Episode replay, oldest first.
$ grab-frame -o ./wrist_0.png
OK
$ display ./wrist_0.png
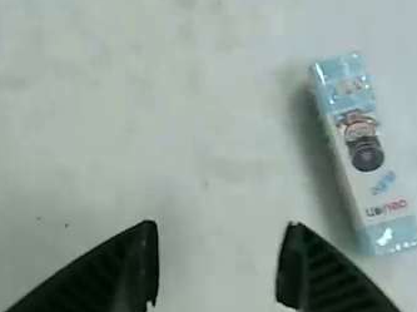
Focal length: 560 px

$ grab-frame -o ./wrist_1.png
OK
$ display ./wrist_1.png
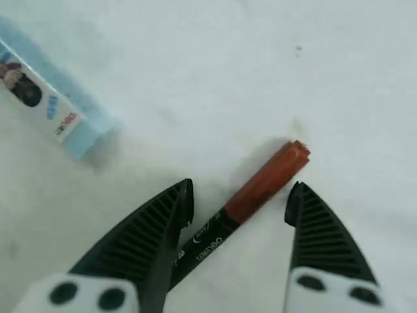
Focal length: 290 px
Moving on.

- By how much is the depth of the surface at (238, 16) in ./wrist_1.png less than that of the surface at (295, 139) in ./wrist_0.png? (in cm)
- 6.7cm
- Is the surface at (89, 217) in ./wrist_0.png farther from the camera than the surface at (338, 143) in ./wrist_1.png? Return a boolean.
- True
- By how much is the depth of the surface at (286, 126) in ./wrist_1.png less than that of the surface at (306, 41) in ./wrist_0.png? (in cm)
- 6.3cm
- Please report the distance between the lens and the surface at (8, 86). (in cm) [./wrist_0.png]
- 19.3cm
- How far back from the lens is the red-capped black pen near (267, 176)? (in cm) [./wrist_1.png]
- 12.2cm
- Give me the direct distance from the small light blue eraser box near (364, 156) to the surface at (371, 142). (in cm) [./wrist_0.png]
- 0.5cm
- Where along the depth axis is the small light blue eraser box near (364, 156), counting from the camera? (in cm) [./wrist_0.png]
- 16.4cm
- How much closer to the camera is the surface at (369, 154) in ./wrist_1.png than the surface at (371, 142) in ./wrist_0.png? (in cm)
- 3.9cm
